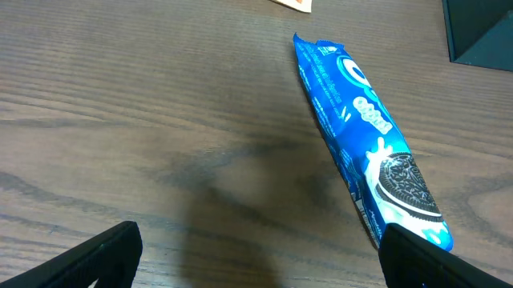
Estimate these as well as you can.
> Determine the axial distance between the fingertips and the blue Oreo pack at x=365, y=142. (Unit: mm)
Something like 83mm.
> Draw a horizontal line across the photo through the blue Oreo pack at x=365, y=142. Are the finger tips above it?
No.
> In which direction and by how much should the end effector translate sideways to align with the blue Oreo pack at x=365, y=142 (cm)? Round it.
7cm to the right to line up with the blue Oreo pack at x=365, y=142.
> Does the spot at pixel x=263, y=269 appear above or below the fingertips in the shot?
The spot at pixel x=263, y=269 appears below the fingertips in the shot.
